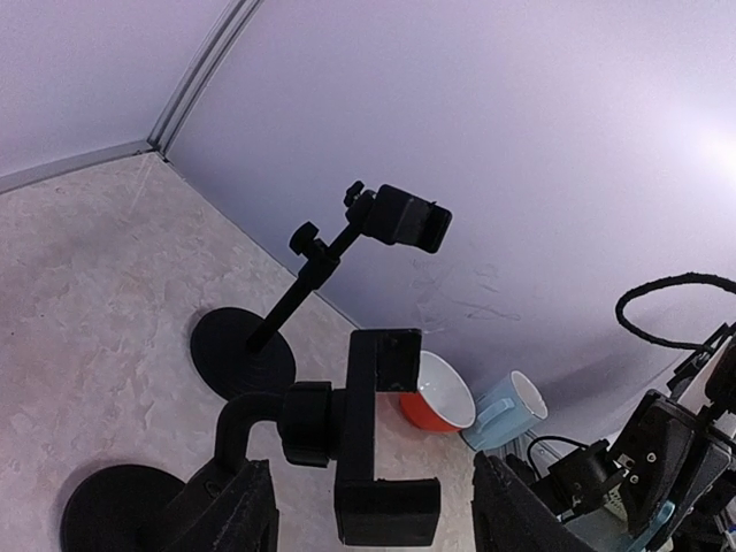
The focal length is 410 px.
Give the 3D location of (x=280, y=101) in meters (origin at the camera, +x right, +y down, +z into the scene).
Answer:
(-0.129, -0.254, 0.545)

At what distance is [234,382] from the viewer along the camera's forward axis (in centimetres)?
34.1

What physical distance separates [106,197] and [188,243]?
116mm

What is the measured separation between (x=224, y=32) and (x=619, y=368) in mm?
844

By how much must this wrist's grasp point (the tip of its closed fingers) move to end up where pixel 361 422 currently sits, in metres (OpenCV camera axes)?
(-0.003, -0.013, 0.007)

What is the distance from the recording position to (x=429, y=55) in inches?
19.18

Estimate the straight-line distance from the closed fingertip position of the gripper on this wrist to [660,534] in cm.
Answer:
17.7

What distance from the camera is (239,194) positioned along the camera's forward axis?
23.98 inches

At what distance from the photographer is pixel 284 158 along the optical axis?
1.889 feet

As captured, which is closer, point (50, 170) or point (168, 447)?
point (168, 447)

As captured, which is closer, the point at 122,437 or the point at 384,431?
the point at 122,437

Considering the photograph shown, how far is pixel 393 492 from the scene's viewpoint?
8.3 cm

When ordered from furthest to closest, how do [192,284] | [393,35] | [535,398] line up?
[535,398] → [393,35] → [192,284]

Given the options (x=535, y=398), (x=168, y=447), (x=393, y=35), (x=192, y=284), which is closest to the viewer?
(x=168, y=447)

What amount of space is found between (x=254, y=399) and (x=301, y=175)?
1.648 feet

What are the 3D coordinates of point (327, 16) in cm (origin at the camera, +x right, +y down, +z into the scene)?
(-5.9, -36.2, 48.5)

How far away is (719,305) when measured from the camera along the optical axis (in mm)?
537

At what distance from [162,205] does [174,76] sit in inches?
7.97

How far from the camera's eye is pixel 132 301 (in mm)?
334

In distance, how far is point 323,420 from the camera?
10.5cm

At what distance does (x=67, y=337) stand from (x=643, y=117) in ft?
2.360

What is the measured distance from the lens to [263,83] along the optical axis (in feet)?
1.764

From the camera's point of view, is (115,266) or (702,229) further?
(702,229)

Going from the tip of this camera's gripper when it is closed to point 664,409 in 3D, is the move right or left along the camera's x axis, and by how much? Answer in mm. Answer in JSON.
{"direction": "right", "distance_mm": 187}

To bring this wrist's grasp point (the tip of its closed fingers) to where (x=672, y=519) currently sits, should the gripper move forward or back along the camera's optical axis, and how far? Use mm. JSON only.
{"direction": "forward", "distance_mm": 49}

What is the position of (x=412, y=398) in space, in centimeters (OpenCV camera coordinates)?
(5.1, 14.4, 46.4)
